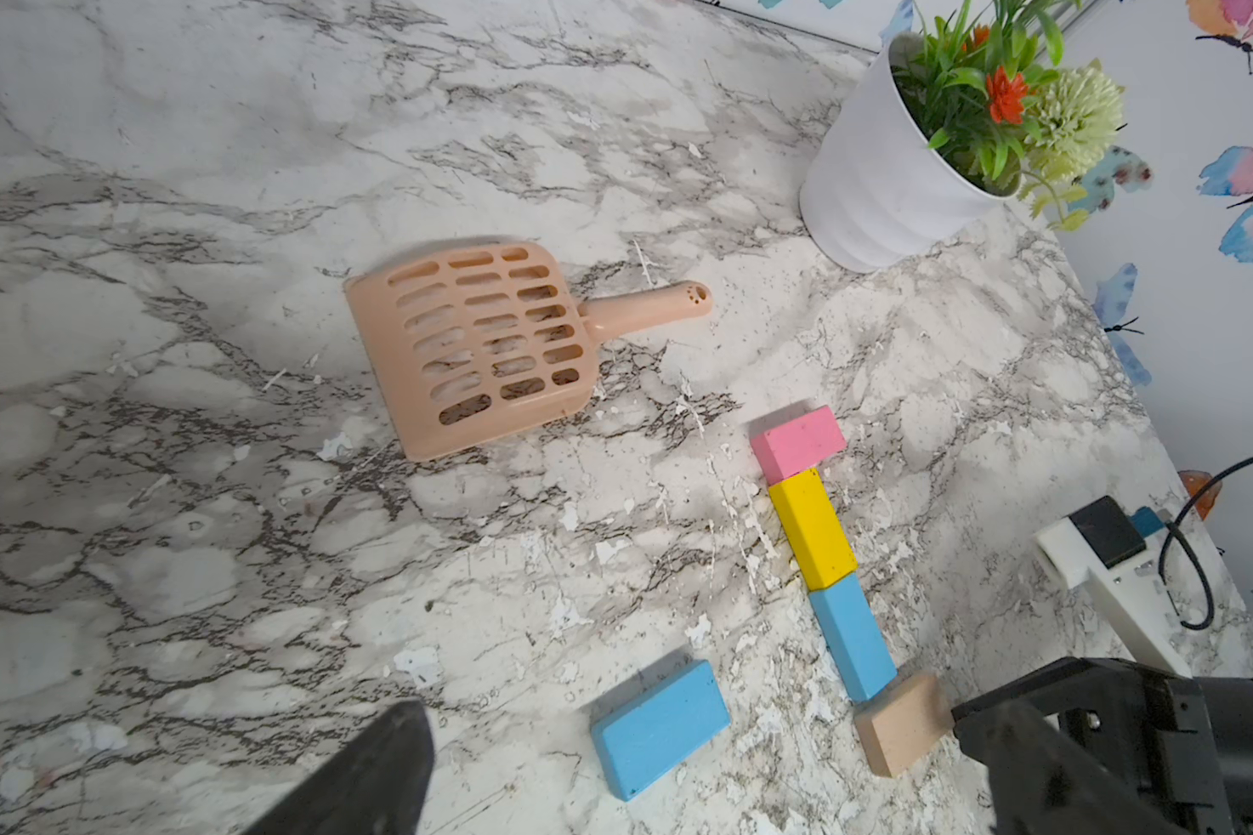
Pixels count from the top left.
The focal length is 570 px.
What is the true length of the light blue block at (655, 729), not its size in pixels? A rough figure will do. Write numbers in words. Two inches
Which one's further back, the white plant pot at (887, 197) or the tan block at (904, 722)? The white plant pot
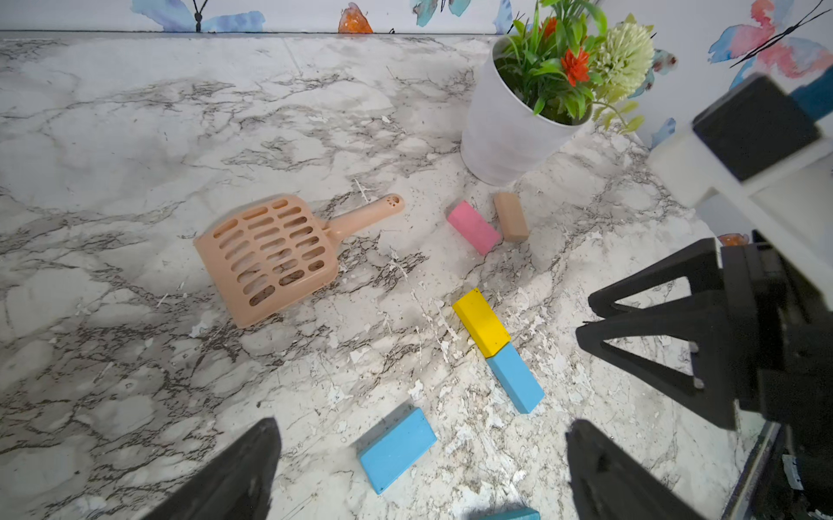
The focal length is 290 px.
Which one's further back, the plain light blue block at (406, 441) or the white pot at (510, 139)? The white pot
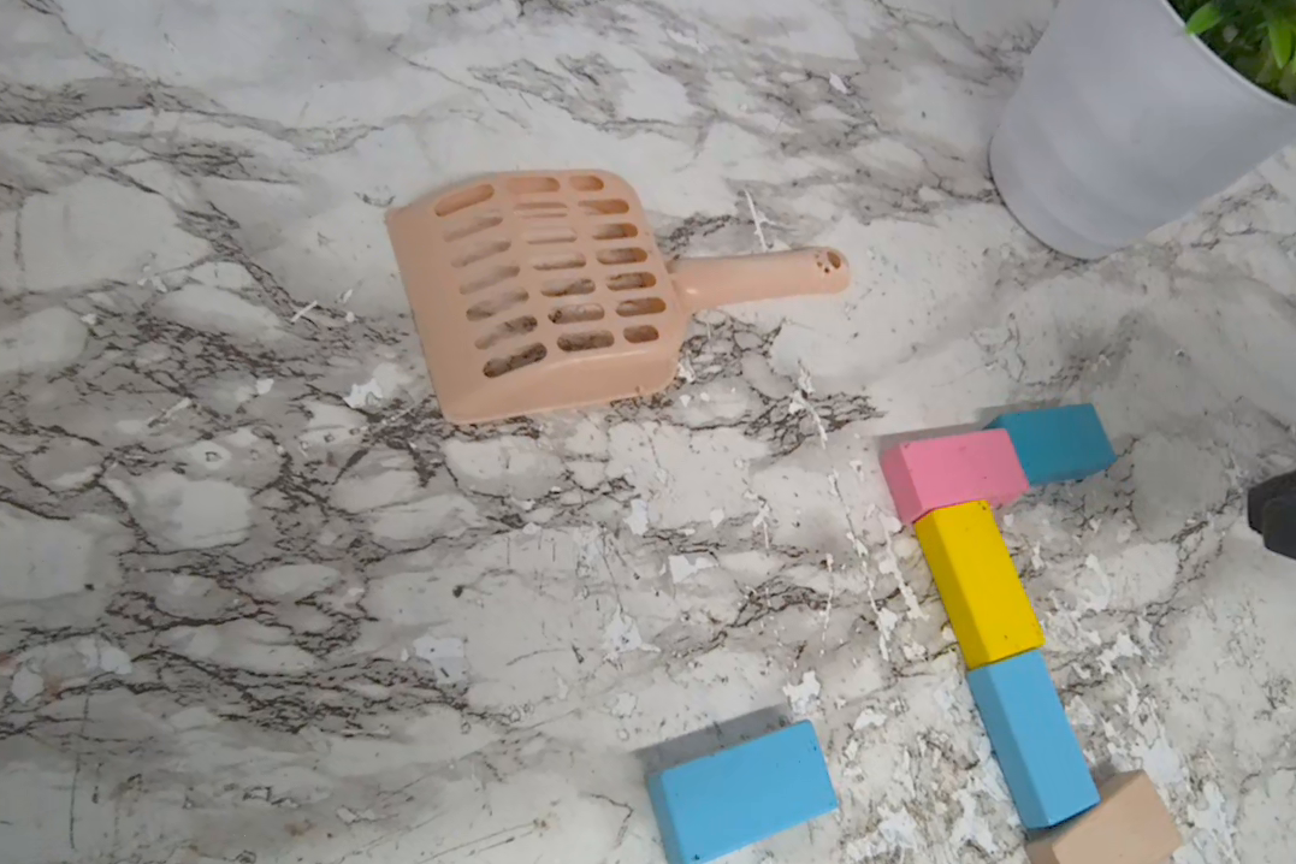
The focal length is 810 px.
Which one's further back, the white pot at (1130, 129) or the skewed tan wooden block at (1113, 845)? The white pot
